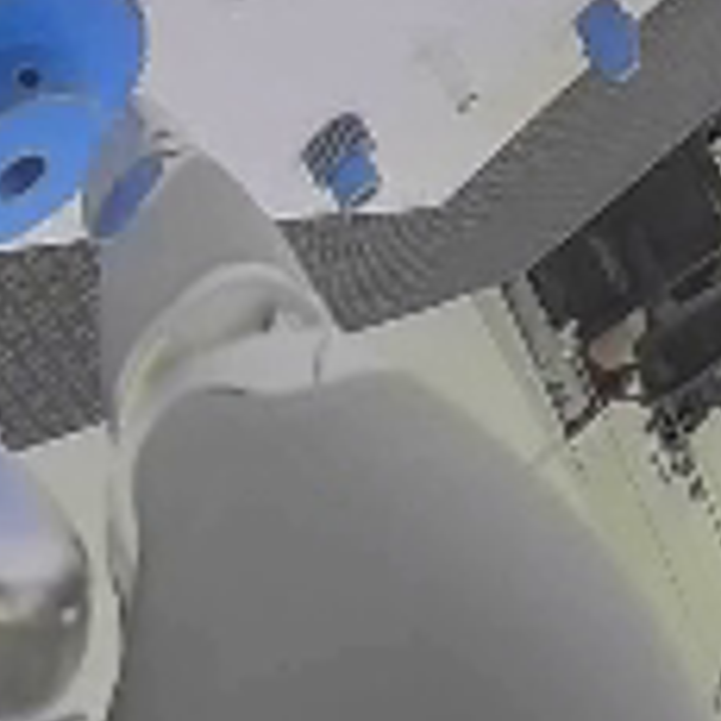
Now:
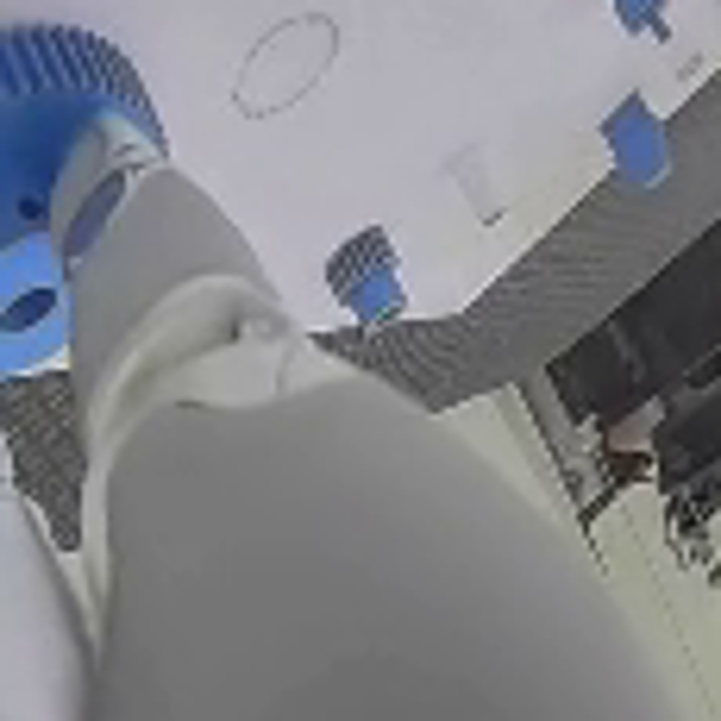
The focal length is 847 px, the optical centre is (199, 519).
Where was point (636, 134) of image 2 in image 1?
[609, 31]
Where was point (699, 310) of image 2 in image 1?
[684, 223]
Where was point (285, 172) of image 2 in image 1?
[263, 53]
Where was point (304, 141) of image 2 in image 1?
[281, 22]
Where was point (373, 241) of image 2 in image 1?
[348, 125]
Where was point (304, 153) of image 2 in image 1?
[281, 34]
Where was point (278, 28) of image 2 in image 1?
out of view
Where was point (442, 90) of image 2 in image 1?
out of view
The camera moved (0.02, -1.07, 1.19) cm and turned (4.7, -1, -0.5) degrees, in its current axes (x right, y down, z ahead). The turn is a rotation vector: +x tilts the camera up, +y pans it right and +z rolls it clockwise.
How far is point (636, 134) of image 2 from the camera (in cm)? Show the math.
Match in image 1: (609, 31)
Lens distortion: too large to triangulate
Depth ≈ 26.8 cm
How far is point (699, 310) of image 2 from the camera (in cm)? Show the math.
Match in image 1: (684, 223)
Lens distortion: too large to triangulate
Depth ≈ 172.5 cm
